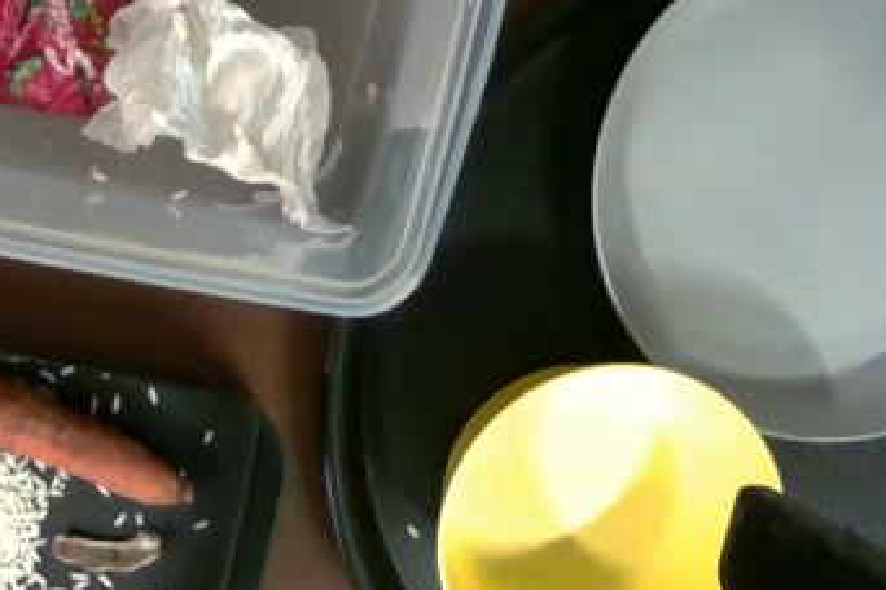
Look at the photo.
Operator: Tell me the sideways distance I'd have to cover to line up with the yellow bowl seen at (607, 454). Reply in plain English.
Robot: That's 11.0 cm to the right.
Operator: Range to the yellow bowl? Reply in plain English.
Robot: Roughly 32.4 cm.
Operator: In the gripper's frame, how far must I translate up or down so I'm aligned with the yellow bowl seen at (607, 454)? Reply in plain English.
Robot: The gripper should go 14.5 cm down.
